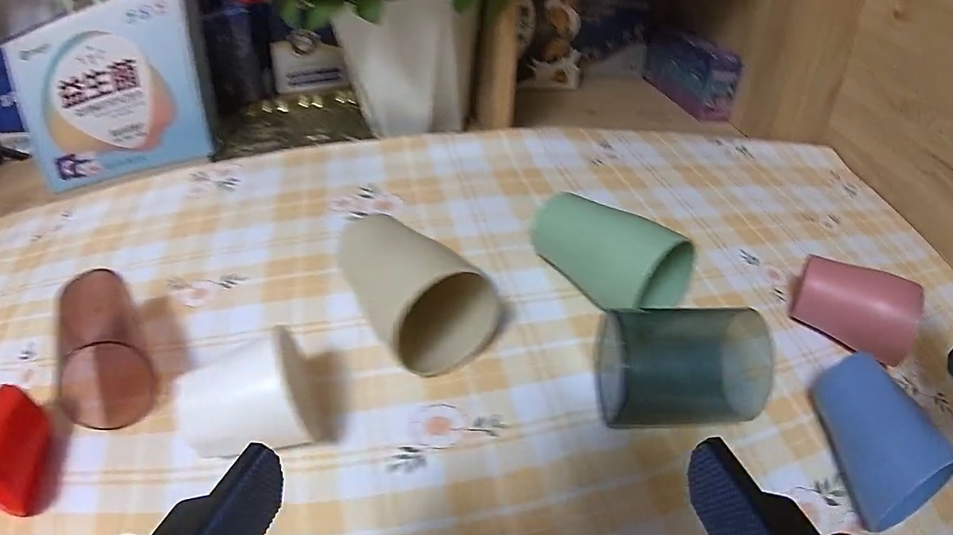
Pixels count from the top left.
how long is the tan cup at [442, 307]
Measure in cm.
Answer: about 12cm
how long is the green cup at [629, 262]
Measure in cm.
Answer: about 12cm
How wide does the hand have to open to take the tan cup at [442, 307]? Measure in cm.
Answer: about 6cm
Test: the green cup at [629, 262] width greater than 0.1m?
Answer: no
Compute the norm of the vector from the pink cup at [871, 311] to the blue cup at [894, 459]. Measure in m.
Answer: about 0.13m
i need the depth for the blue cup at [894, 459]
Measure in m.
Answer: about 0.20m
